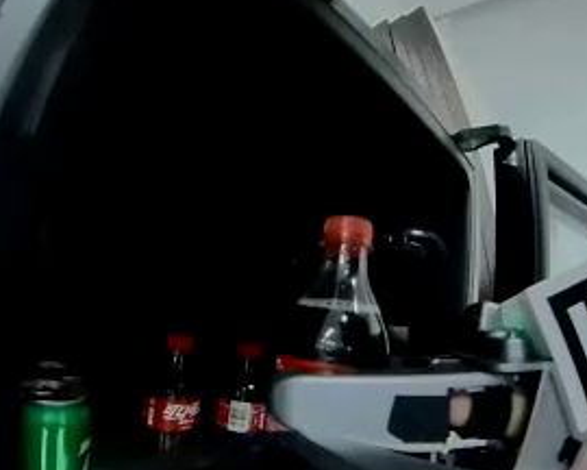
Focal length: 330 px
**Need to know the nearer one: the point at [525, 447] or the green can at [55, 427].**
the point at [525, 447]

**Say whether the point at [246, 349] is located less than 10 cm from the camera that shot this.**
no

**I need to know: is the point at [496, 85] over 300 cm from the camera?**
no

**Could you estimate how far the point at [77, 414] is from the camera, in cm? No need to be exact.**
~17 cm

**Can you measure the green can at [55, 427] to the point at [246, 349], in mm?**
~204 mm

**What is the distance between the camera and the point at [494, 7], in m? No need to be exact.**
~1.63 m

